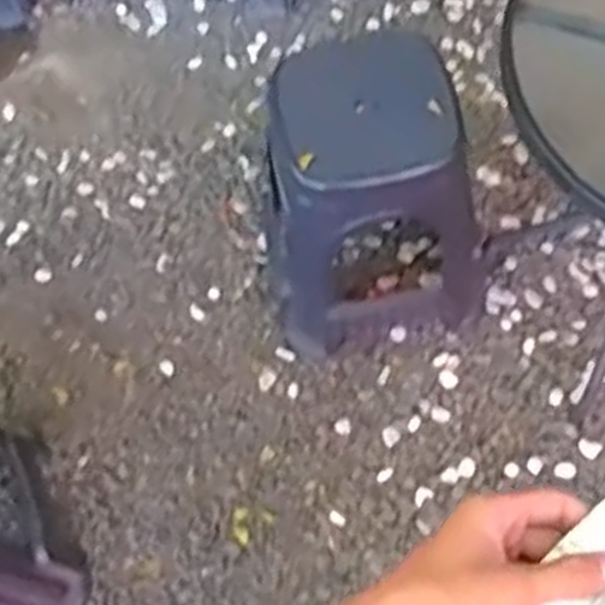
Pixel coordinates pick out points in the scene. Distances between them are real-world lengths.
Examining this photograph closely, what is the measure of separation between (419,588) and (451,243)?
4.520 feet

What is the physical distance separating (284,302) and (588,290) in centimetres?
57.5

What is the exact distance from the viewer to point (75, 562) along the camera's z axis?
1553mm

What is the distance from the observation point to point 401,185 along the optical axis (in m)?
1.362

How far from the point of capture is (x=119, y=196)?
1.976 m

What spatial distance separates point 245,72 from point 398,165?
0.879m

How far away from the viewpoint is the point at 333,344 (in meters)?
1.712

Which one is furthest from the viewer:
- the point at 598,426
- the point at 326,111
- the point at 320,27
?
the point at 320,27

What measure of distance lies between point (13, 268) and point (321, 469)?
78.4cm

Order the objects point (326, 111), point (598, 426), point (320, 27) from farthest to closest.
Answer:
point (320, 27) → point (598, 426) → point (326, 111)

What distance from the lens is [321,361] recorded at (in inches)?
67.86

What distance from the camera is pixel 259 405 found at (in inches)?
66.70

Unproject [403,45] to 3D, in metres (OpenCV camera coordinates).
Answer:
(0.155, -0.394, 1.404)

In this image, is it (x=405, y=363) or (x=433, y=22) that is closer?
(x=405, y=363)

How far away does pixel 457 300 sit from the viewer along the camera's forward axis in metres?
1.755

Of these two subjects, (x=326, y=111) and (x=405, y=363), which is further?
(x=405, y=363)

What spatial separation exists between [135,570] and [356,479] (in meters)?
0.410

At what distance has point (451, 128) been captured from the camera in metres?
1.342

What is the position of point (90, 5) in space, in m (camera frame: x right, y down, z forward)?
(-0.506, -0.710, 2.215)

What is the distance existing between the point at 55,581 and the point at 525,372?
880 mm

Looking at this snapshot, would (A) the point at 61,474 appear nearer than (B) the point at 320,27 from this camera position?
Yes

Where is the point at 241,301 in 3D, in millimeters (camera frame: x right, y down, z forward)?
(-120, -3, 1813)

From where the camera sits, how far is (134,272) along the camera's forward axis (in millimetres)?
1883
